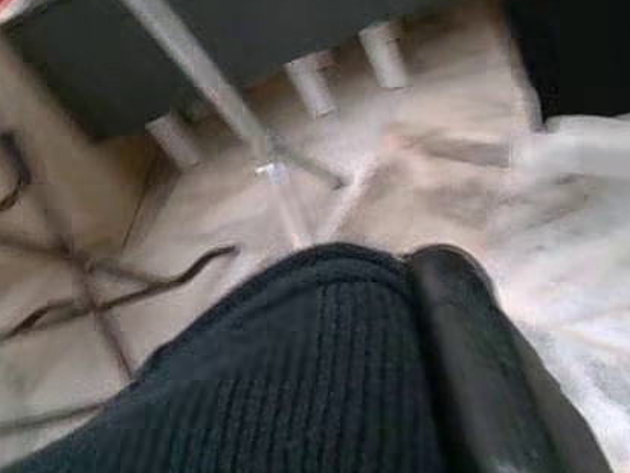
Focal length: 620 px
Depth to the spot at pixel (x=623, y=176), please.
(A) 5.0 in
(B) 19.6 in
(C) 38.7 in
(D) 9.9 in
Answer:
C
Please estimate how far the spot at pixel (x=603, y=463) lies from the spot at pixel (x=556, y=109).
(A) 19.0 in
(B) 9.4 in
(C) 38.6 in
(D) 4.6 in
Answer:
C
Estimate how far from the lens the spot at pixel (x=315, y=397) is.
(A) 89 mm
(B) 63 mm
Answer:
B
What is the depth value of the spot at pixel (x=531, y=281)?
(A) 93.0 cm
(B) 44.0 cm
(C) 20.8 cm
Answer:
A
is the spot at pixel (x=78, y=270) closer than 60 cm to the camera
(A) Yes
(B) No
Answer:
B
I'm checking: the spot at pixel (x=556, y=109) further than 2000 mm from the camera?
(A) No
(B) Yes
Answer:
A
